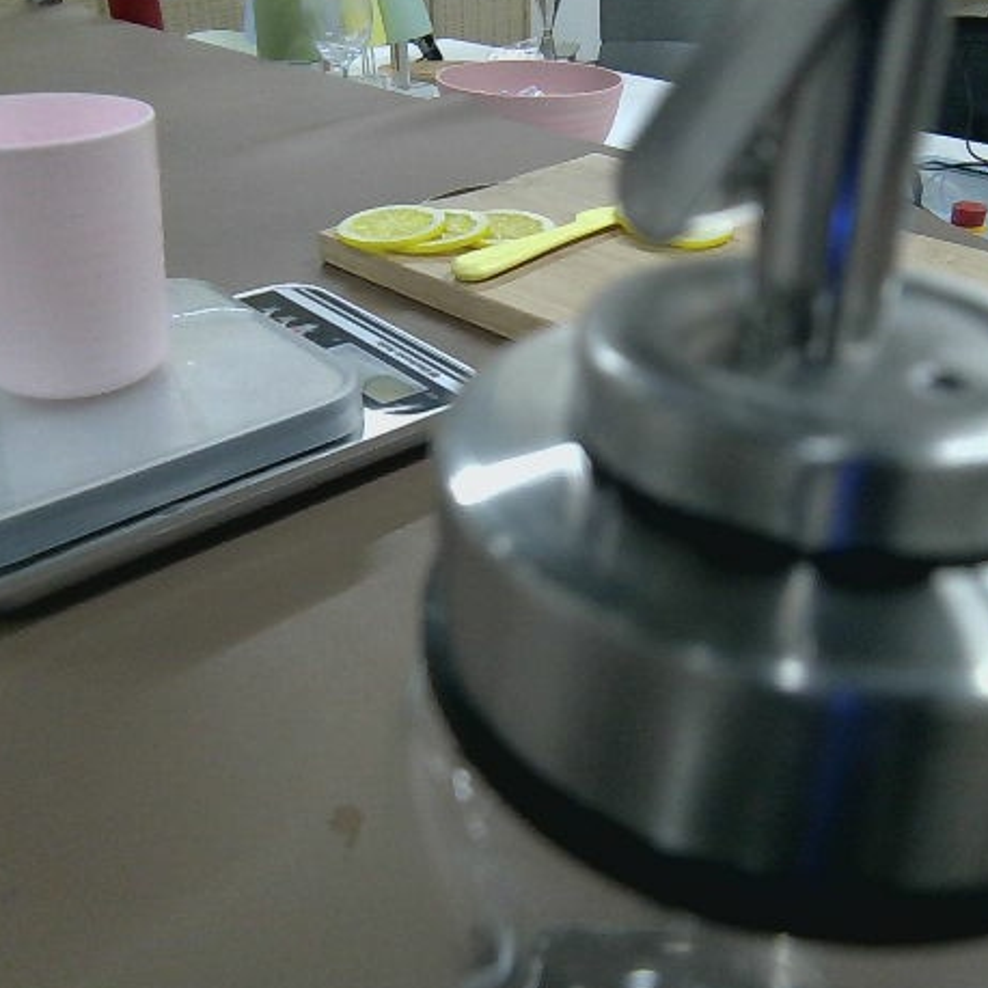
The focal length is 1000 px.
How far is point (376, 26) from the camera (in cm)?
130.3
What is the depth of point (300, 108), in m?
0.851
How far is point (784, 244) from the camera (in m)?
0.119
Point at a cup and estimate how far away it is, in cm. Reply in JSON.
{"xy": [29, 188], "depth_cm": 28.0}
